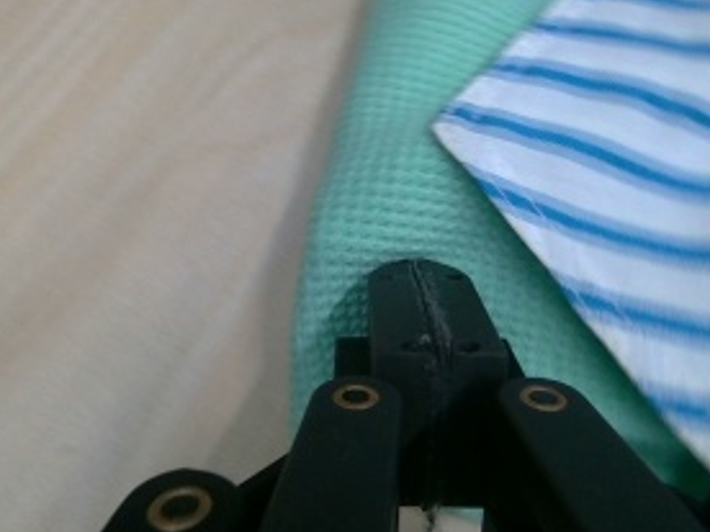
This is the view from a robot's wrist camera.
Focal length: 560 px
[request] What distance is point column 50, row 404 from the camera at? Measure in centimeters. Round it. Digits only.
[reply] 11
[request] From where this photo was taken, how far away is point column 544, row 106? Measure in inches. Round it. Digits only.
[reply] 5
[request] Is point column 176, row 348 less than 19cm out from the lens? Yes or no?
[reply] Yes.
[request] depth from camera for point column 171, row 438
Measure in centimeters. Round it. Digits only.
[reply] 11
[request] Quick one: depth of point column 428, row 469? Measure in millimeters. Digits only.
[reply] 77
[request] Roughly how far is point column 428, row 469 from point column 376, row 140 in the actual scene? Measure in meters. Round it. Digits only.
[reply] 0.06
